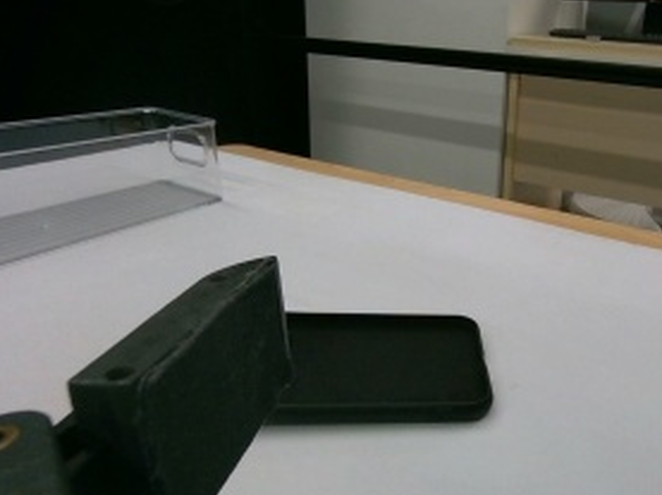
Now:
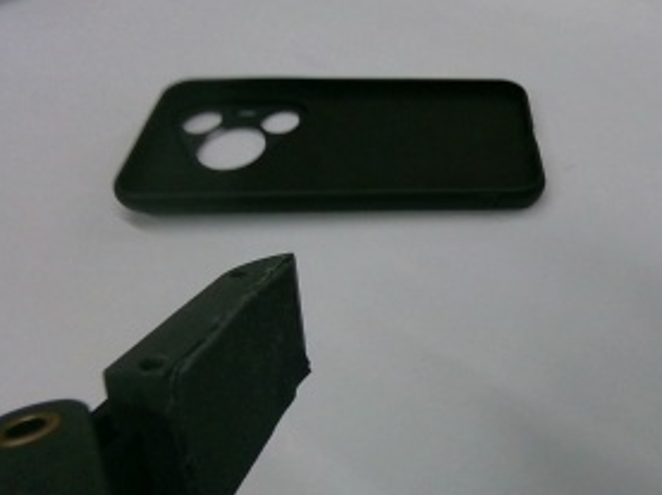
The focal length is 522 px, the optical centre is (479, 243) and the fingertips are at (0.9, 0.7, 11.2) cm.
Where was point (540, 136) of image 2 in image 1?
[490, 361]
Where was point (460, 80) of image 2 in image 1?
[422, 315]
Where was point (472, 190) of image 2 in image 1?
[428, 404]
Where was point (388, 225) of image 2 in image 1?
[354, 437]
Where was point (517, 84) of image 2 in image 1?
[470, 319]
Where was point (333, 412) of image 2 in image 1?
out of view
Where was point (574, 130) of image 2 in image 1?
[519, 356]
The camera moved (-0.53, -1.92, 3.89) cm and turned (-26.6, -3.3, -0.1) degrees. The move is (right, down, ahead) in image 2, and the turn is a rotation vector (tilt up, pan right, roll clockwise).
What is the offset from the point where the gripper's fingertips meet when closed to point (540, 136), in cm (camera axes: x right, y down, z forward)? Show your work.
Same point in image 1: (490, 361)
Lens distortion: small
Without the rotation = (490, 361) rotated by (26.6, 3.3, 0.1) degrees = (521, 114)
Disparity in y = 114 - 136 = -22 px
Pixels from centre = 114 - 243 = -129 px
Depth = (focal length * move down - pixels from centre * move ahead) / disparity = (522 * (-1.92) - (-129) * 3.89) / (-22) = (-1002.24 - (-501.81)) / (-22) = -500.43 / (-22) = 22.7 cm
Right of the camera = (x - centre x) * depth / focal length = (540 - 479) * 22.7 / 522 = 2.7 cm
Down from the camera = (y - centre y) * depth / focal length = (136 - 243) * 22.7 / 522 = -4.7 cm
Offset = (right, down, depth) - fingertips = (2.7, -4.7, 22.7) - (0.9, 0.7, 11.2) = (1.8, -5.4, 11.5) cm
Would the fingertips close on that exact spot? no
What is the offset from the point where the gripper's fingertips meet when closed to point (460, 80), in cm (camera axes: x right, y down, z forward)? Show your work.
Same point in image 1: (422, 315)
Lens distortion: small, but there's too little parallax to triangulate reliably
Estimated depth: about 24.9 cm
Right of the camera = (x - centre x) * depth / focal length = (460 - 479) * 24.9 / 522 = -0.9 cm
Down from the camera = (y - centre y) * depth / focal length = (80 - 243) * 24.9 / 522 = -7.8 cm
Offset = (right, down, depth) - fingertips = (-0.9, -7.8, 24.9) - (0.9, 0.7, 11.2) = (-1.8, -8.5, 13.7) cm
Would the fingertips close on that exact spot? no
